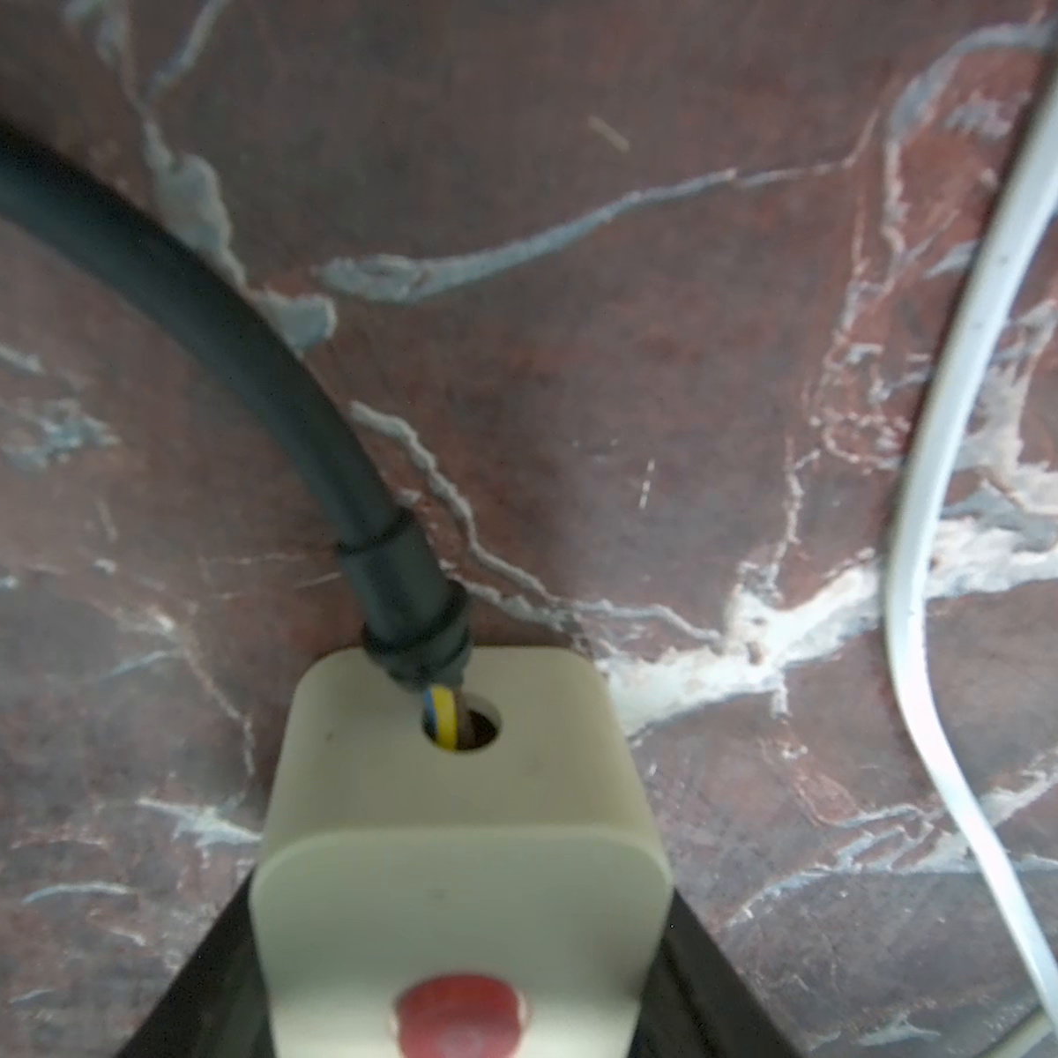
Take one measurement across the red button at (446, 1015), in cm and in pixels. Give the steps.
Physical size ≈ 1.5 cm
Edges: (396, 1015), (523, 1015)
Size in the image = 523 - 396 = 127 px
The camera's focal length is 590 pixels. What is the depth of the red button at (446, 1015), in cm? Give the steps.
Distance = focal length × physical size / size in the image = 590 × 1.5 / 127 = 7.0 cm
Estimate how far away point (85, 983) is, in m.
0.109
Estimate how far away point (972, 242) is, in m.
0.073
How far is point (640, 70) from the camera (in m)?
0.061
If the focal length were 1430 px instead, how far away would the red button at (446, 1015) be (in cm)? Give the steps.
Distance = focal length × physical size / size in the image = 1430 × 1.5 / 127 = 16.9 cm
